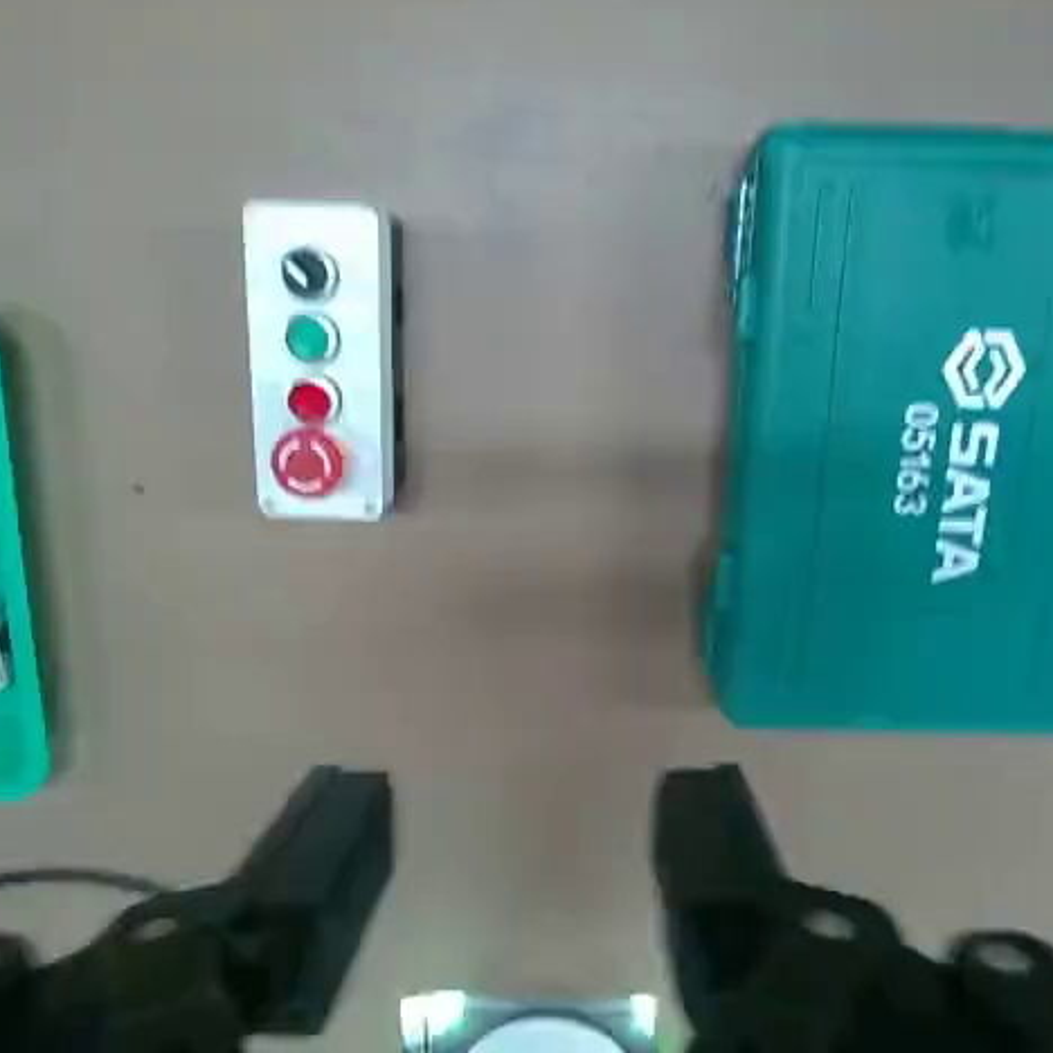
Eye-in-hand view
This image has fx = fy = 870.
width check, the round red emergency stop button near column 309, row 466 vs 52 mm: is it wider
No.

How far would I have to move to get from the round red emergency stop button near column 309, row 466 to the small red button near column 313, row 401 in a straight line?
35 mm.

